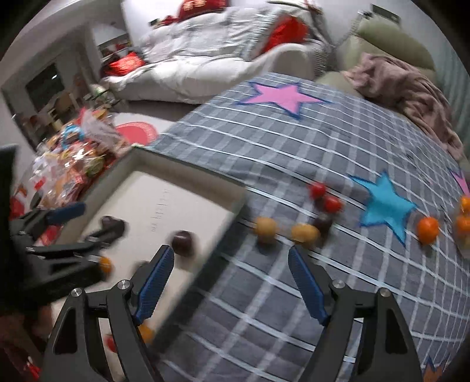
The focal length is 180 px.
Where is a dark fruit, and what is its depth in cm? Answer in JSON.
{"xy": [181, 241], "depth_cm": 16.6}
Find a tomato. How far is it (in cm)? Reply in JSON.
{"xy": [332, 203], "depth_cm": 18.0}
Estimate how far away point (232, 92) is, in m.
0.397
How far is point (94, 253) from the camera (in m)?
0.101
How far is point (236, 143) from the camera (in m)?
0.277
